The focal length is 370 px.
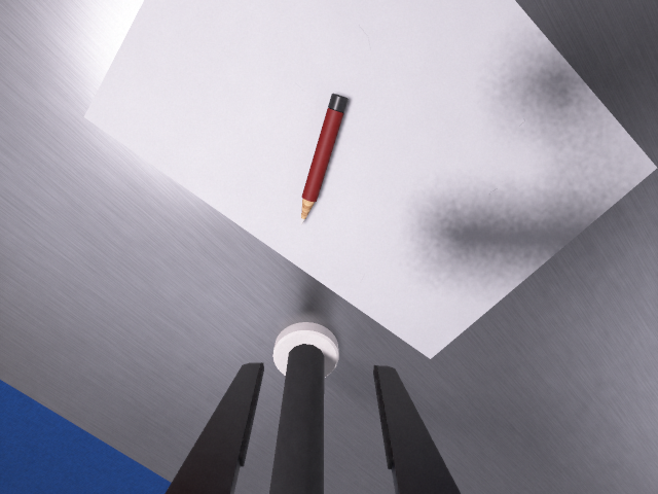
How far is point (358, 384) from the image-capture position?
1.814 feet

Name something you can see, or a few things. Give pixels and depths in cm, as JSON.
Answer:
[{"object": "marker", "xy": [323, 152], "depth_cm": 39.1}]

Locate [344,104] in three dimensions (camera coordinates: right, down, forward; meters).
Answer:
(0.016, -0.143, 0.374)

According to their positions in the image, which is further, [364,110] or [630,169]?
[630,169]

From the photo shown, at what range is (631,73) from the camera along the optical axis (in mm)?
378

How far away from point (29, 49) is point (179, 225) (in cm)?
21.9

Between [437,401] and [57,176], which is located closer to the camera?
[57,176]

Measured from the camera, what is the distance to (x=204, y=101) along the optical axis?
15.19 inches

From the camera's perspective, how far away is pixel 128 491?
6.688 feet

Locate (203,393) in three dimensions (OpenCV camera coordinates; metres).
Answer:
(-0.190, 0.221, 0.559)

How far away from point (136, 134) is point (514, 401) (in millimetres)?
633

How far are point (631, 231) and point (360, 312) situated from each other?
13.64 inches

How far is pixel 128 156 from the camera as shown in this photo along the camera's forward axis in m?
0.410

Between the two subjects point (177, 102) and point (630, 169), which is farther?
point (630, 169)

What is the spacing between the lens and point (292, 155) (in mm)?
410

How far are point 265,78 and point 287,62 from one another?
27mm

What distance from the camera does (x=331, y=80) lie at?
378mm

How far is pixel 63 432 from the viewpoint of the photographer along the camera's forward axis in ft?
6.042
